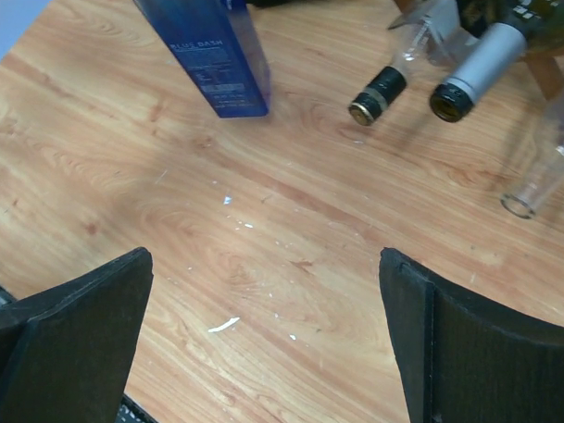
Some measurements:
- Guess how far the point at x=451, y=31 is from the lens.
Options: 0.17 m | 0.08 m | 0.35 m
- 0.35 m
- Is the point at x=68, y=49 further away from the camera than the point at x=44, y=183?
Options: No | Yes
- Yes
- Quick one: depth of the point at x=142, y=240?
Options: 0.46 m | 0.23 m
- 0.46 m
- Could you check which is nearer to the camera, the point at x=42, y=67 or the point at x=377, y=253?
Options: the point at x=377, y=253 | the point at x=42, y=67
- the point at x=377, y=253
